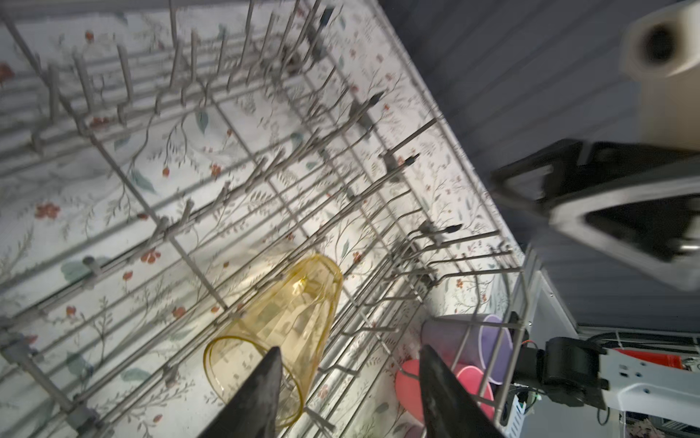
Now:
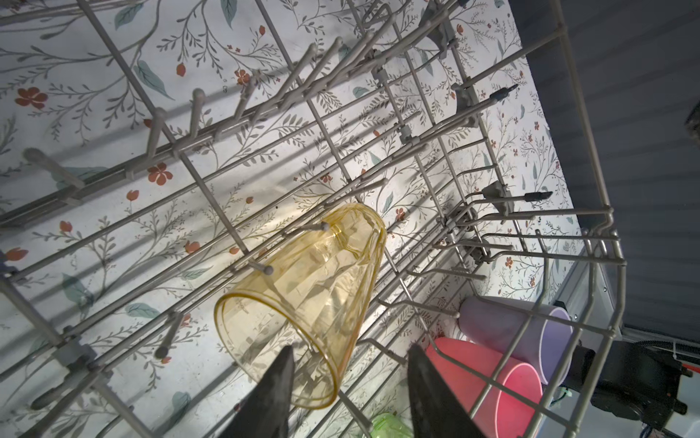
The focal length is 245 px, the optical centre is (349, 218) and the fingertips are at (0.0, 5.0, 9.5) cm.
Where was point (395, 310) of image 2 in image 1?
[361, 340]
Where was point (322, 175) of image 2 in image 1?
[286, 235]
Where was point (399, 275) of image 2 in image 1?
[359, 308]
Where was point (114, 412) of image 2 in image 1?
out of view
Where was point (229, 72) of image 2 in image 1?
[204, 168]
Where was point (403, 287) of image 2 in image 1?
[363, 317]
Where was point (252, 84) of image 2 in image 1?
[224, 174]
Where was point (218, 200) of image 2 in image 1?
[200, 269]
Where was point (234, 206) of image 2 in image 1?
[213, 272]
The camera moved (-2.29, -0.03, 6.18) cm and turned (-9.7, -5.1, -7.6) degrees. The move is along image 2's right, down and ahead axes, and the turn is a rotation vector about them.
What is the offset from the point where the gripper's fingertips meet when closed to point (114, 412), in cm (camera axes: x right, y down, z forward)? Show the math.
In image 1: out of view, so can't triangulate
Depth by eye: about 17.3 cm
Right of the camera: about -16.7 cm
Down from the camera: about 12.9 cm
Offset = (right, down, depth) - fingertips = (-16.7, 12.9, 17.3) - (0.0, 5.0, 9.5) = (-16.7, 7.9, 7.8) cm
Between the fingers? no
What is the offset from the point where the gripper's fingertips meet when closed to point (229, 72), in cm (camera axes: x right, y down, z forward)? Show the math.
In image 1: (204, 168)
Lens distortion: small, but non-square pixels can throw off triangulation
Depth by eye: about 21.7 cm
Right of the camera: about -10.7 cm
Down from the camera: about -12.1 cm
Offset = (right, down, depth) - fingertips = (-10.7, -12.1, 21.7) - (0.0, 5.0, 9.5) = (-10.7, -17.1, 12.2) cm
Between the fingers? no
